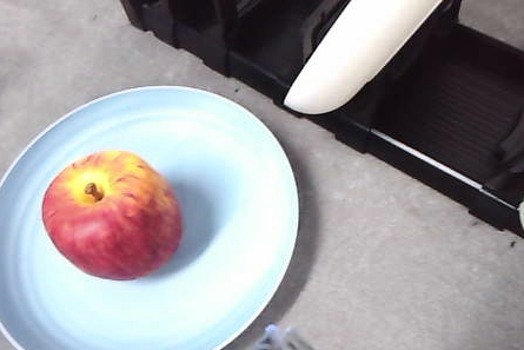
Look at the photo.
What's the apple seen at (x=113, y=215)'s width? Roughly is fine.

Approximately 0.08 m

Where along the depth axis is the apple seen at (x=113, y=215), counting from the camera? Roughly is fine.

Approximately 0.28 m

What's the z-distance of the plate seen at (x=226, y=258) from the camera? Roughly is fine.

Approximately 0.33 m

